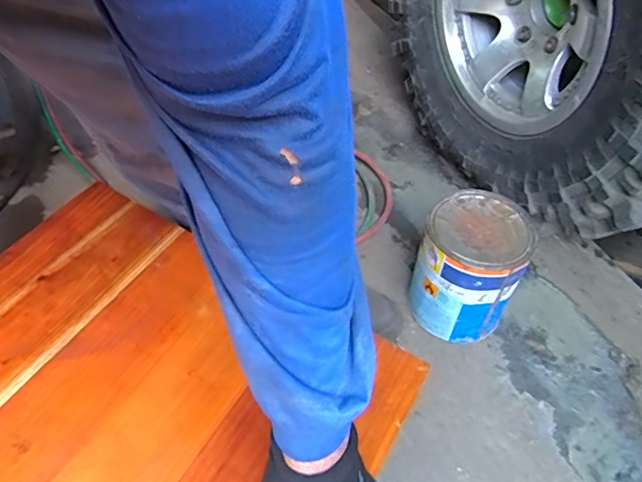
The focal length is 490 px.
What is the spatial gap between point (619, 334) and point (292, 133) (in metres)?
0.844

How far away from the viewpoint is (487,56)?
3.299 ft

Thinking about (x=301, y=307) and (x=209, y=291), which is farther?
(x=209, y=291)

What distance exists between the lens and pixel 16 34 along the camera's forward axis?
0.411 metres

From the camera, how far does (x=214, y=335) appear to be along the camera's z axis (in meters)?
0.535

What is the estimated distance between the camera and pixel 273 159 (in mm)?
251

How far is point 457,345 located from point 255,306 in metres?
0.616

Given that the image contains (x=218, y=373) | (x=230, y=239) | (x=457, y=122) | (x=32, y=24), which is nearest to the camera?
(x=230, y=239)

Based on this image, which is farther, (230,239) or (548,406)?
(548,406)

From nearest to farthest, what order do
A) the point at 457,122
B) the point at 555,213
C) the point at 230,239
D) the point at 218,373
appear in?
the point at 230,239 → the point at 218,373 → the point at 555,213 → the point at 457,122

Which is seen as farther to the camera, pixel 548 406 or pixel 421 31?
pixel 421 31

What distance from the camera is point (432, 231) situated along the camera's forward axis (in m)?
0.747

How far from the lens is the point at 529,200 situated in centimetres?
91.0

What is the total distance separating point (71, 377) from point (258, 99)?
0.404m

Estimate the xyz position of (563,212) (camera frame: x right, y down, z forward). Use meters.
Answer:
(0.428, -0.051, 0.864)

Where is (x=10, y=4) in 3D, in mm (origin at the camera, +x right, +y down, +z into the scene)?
(-245, -187, 388)

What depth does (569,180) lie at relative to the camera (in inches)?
32.03

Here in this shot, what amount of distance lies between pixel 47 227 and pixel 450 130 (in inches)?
31.65

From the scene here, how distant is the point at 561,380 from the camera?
31.74 inches

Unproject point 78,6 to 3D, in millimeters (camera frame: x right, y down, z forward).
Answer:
(-195, -188, 395)

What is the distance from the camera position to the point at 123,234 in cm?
61.3

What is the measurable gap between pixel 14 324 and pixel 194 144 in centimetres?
40.9
